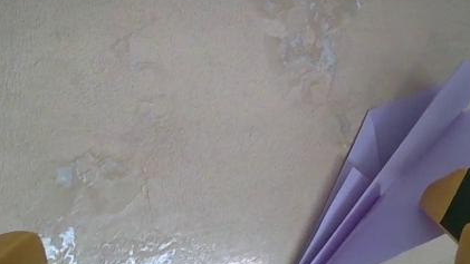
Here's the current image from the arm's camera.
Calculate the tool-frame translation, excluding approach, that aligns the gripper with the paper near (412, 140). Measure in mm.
115 millimeters to the right, then 94 millimeters down

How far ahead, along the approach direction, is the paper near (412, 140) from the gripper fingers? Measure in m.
~0.186 meters

